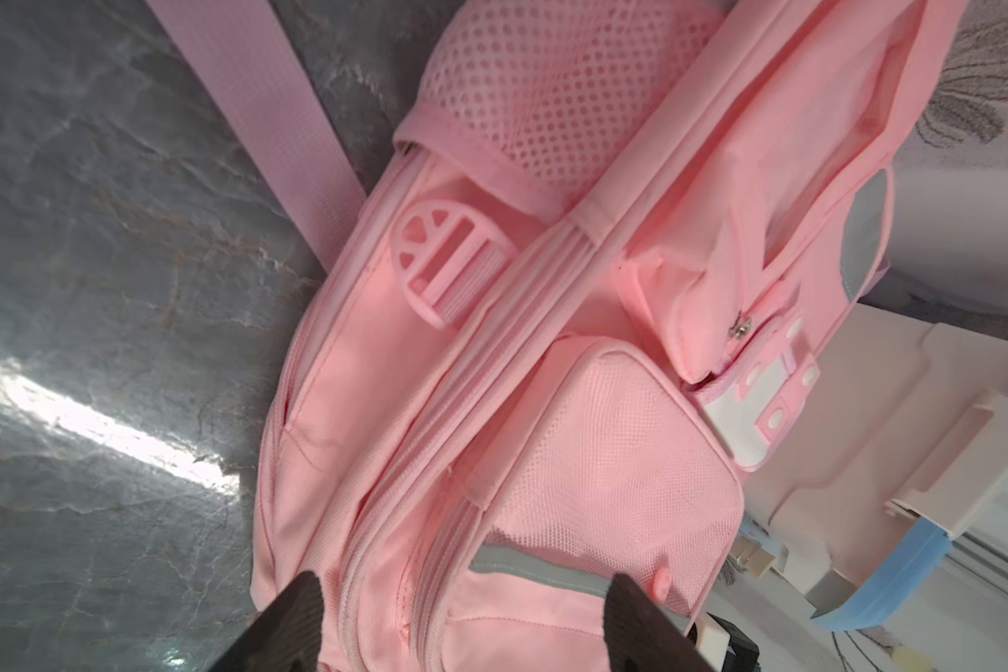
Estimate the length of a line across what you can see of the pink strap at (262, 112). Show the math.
True span: about 2.6 cm
Edges: (234, 132), (309, 82)
Span in pixels = sqrt((309 - 234)^2 + (132 - 82)^2) = 90 px
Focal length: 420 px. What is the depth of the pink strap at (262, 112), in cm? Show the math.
Distance = focal length * true span / span in pixels = 420 * 2.6 / 90 = 12.1 cm
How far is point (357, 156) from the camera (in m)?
0.138
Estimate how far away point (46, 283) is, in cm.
11.0
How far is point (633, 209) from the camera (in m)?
0.114
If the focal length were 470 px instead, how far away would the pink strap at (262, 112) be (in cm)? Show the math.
Distance = focal length * true span / span in pixels = 470 * 2.6 / 90 = 13.6 cm
